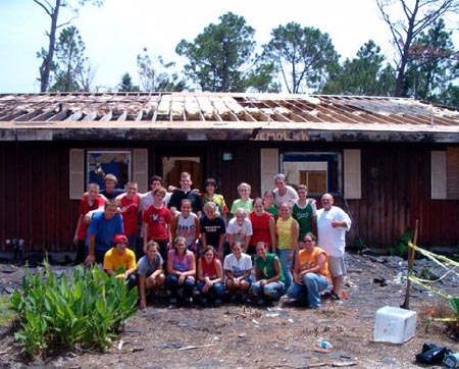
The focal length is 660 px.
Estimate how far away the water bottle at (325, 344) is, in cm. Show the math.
Edge pixels: (317, 340), (332, 347)
True size ≈ 17.9 cm
Size in the image = sqrt((332 - 317)^2 + (347 - 340)^2) = 17 px
Depth = focal length * true size / size in the image = 660 * 17.9 / 17 = 694.9 cm
